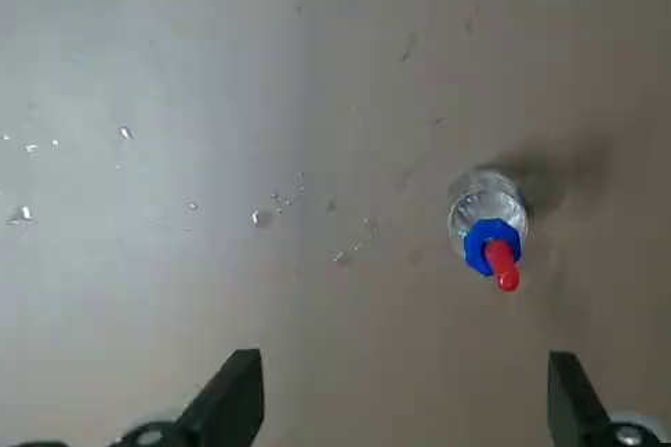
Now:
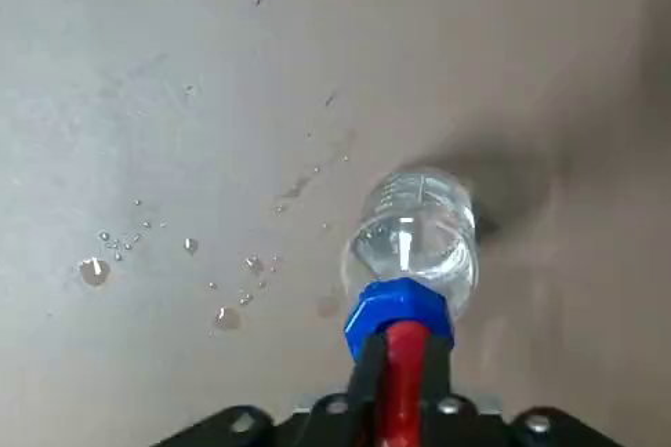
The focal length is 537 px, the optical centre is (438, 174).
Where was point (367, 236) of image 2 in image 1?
[468, 200]
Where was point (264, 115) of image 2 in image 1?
[394, 126]
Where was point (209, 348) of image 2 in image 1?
[327, 279]
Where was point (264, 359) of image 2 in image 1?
[363, 290]
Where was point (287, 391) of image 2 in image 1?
[375, 314]
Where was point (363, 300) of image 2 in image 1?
[474, 228]
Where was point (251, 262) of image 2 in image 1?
[368, 221]
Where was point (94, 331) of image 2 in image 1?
[252, 260]
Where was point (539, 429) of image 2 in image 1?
on the gripper
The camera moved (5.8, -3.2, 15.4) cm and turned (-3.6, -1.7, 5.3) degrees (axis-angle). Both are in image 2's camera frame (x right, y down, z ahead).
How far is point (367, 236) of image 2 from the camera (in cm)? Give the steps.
In image 1: (468, 200)
Lens distortion: small
Without the rotation = (468, 200) rotated by (3.6, 1.7, -5.3) degrees = (485, 163)
Shift in x = 485 − 367 = 118 px
Pixels from centre = 485 − 438 = 47 px
Depth = (focal length × move right − pixels from centre × move ahead) ÷ shift = (537 × 5.8 − 47 × 15.4) ÷ 118 = (3114.6 − 723.8) ÷ 118 = 2390.8 ÷ 118 = 20.3 cm
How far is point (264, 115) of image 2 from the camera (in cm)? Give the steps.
In image 1: (394, 126)
Lens distortion: small
Without the rotation = (394, 126) rotated by (3.6, 1.7, -5.3) degrees = (404, 96)
Shift in x = 404 − 264 = 140 px
Pixels from centre = 404 − 438 = -34 px
Depth = (focal length × move right − pixels from centre × move ahead) ÷ shift = (537 × 5.8 − (-34) × 15.4) ÷ 140 = (3114.6 − (-523.6)) ÷ 140 = 3638.2 ÷ 140 = 26.0 cm
